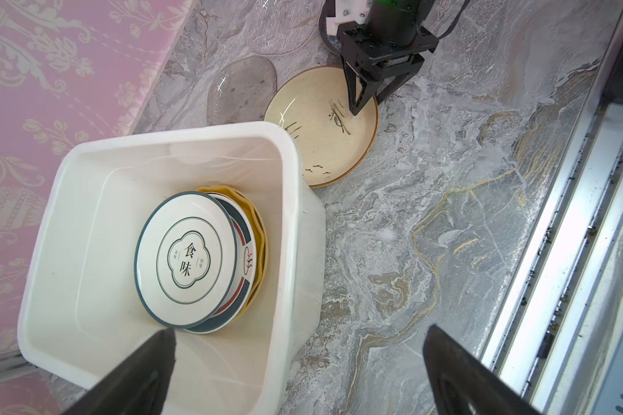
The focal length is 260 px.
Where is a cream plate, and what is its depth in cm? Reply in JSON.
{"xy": [333, 135], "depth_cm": 39.0}
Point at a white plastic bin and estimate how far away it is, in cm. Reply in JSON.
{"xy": [86, 321], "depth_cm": 32.6}
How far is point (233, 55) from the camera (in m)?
0.51
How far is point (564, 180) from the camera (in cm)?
28.4
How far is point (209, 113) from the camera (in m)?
0.50
